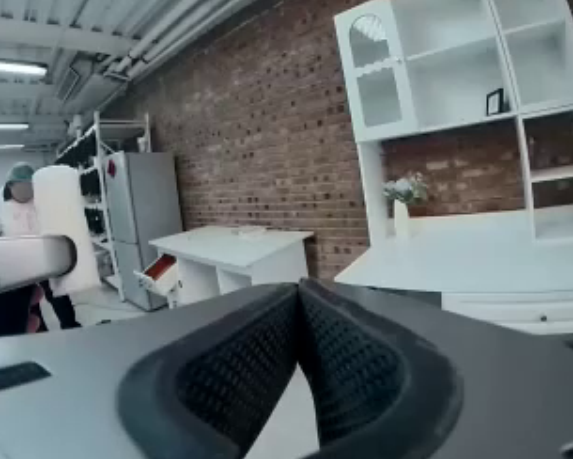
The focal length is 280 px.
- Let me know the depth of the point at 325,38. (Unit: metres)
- Approximately 1.444 metres.
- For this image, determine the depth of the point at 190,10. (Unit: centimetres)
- It's about 179.4 centimetres away.
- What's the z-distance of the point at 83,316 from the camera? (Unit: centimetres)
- Close to 253.3 centimetres.
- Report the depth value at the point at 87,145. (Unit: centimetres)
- Its depth is about 268.3 centimetres.
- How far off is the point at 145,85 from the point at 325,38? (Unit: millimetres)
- I'd say 2461 millimetres.
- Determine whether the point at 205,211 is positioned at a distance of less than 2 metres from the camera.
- no
